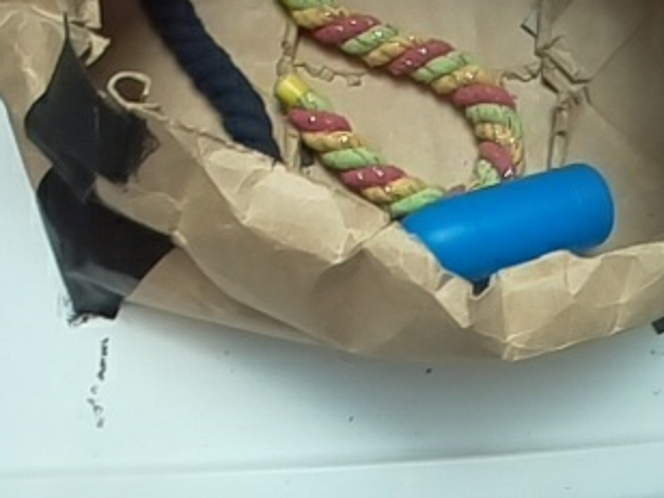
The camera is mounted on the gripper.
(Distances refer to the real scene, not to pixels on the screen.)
the point at (512, 182) ↔ the point at (613, 434) distance: 11.0 cm
measured distance the point at (326, 393) to the point at (156, 434): 7.0 cm
sensor-to-point at (613, 434) distance: 28.2 cm
the point at (156, 434) z-depth: 27.8 cm
estimated depth of the point at (432, 164): 30.6 cm
distance the point at (432, 171) to the point at (598, 160): 7.0 cm
the point at (512, 182) range from camera: 27.5 cm
distance camera to the point at (598, 160): 30.5 cm
